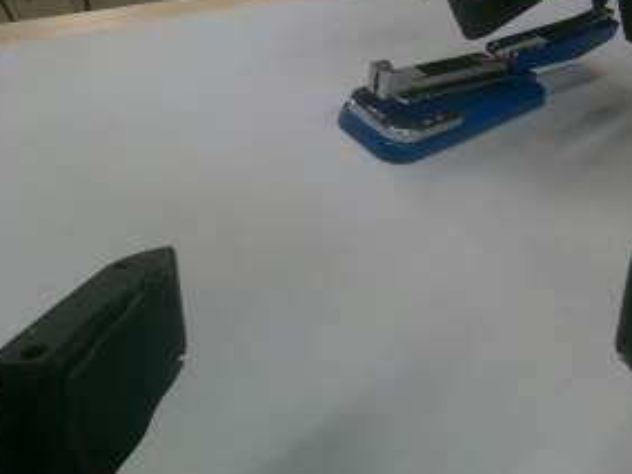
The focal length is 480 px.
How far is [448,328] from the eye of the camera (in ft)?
0.583

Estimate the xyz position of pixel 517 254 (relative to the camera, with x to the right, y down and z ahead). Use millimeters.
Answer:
(89, 8, 206)

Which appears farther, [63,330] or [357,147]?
[357,147]

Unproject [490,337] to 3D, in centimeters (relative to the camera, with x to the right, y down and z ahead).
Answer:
(6.5, 3.7, 17.6)

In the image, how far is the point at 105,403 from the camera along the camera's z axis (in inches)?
2.77

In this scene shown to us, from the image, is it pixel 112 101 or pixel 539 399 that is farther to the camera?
pixel 112 101

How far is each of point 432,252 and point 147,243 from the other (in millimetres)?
120

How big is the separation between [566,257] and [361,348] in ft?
0.344

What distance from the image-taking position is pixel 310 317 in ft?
0.592

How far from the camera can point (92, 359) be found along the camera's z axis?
0.068 m

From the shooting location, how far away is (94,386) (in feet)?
0.224

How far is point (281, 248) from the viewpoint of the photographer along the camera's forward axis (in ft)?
0.674

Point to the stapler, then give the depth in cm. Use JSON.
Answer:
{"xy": [446, 103], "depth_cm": 26.4}

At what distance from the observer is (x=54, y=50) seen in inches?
12.83

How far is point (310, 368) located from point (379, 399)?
2.5 cm

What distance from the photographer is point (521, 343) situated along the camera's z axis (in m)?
0.174

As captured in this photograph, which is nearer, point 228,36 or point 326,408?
point 326,408

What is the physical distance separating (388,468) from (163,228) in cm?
13.3
